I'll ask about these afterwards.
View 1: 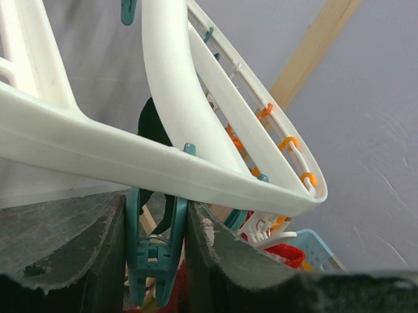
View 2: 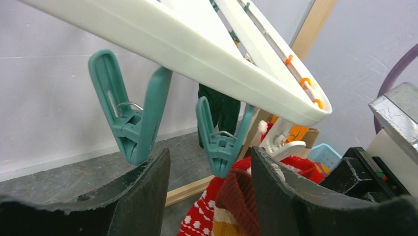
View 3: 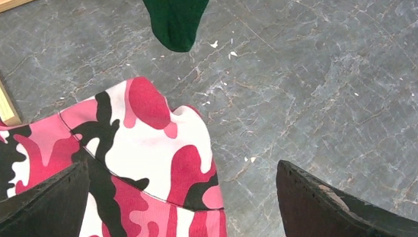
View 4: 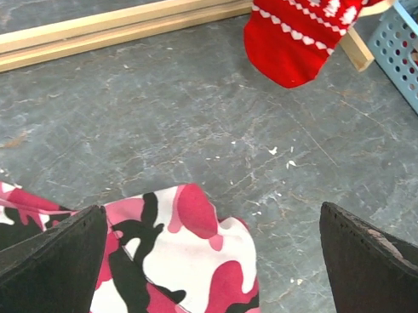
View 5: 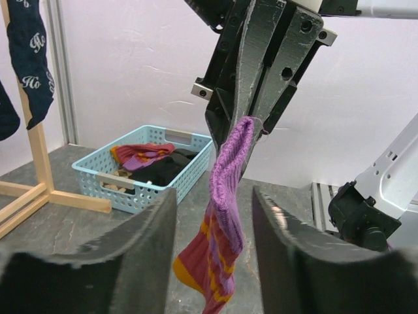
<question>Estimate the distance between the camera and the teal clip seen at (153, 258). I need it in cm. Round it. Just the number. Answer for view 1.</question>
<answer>13</answer>
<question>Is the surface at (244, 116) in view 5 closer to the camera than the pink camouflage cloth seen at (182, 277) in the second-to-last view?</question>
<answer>yes</answer>
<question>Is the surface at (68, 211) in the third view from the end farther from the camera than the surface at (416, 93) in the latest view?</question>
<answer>no</answer>
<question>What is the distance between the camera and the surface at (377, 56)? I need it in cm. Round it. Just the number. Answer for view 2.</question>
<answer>54</answer>
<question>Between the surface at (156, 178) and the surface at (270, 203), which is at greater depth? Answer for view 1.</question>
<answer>surface at (270, 203)</answer>
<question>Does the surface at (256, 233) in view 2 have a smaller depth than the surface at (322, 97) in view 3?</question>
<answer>yes</answer>
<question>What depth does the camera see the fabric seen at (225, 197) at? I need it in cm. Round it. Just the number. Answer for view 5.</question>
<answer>14</answer>
